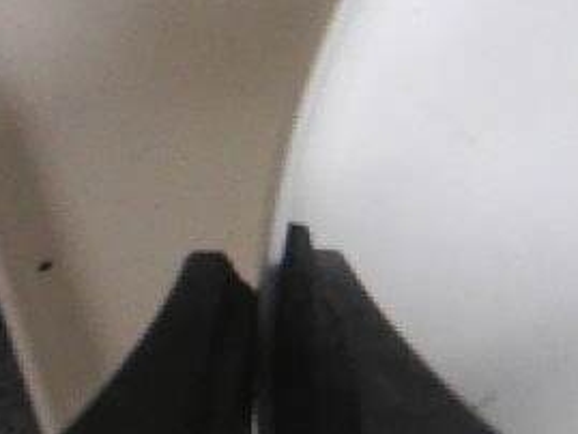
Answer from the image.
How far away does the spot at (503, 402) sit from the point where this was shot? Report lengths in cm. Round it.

It's 15 centimetres away.

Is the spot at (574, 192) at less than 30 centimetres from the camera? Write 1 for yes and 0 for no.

1

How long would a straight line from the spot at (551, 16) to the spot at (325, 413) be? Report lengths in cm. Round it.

Best guess: 7 centimetres.

